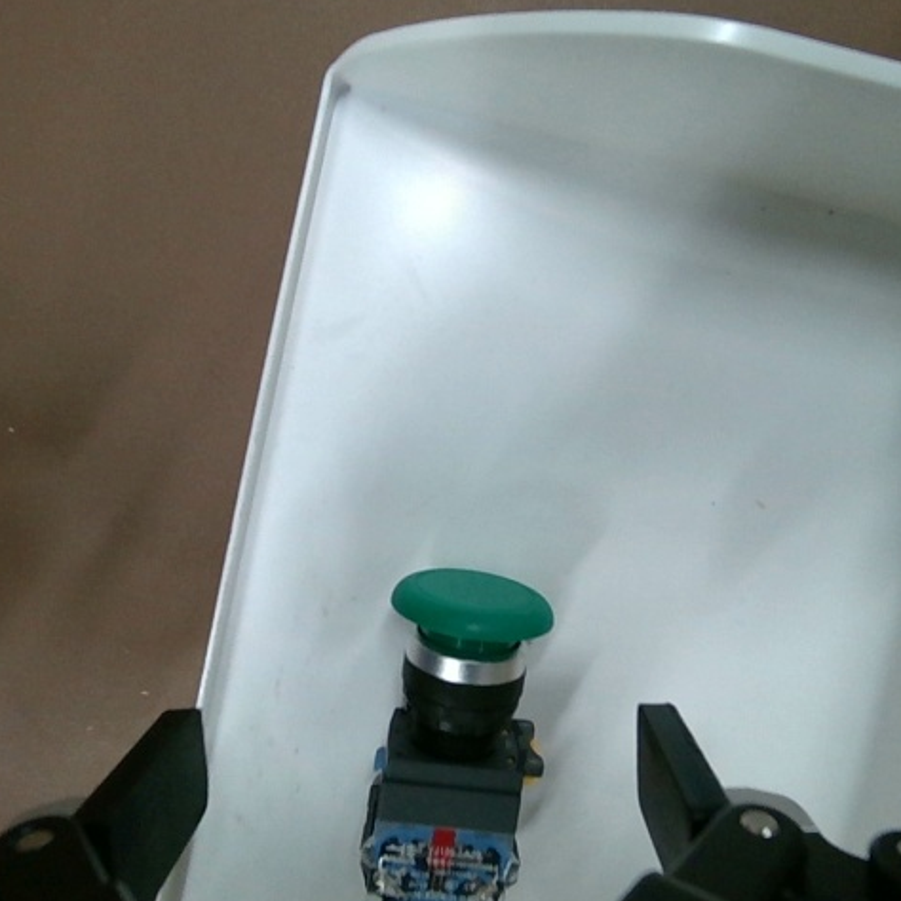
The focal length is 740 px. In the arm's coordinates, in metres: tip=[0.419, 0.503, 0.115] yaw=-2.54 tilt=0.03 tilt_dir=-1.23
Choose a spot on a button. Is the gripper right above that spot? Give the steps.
Button: pixel (462, 728)
Spot straight below the gripper: (421, 721)
Error right in the image ≈ 0.009 m
Error up in the image ≈ -0.001 m
Image right, in the arm's axes = (cos(yaw), sin(yaw)) = (cos(-2.54), sin(-2.54)) = (-0.824, -0.566)
Image up, in the arm's axes = (-sin(yaw), cos(yaw)) = (0.566, -0.824)
Move = error right * image right + error up * image up = 0.009 * (-0.824, -0.566) + (-0.001) * (0.566, -0.824) = (-0.008, -0.004) m
Goal = tip + move = (0.419, 0.503) + (-0.008, -0.004) = (0.411, 0.499) m
Distance to move = sqrt((-0.008)^2 + (-0.004)^2) = 0.009 m
Lined up (within 0.02 m)? 0.009 < 0.02, so yes
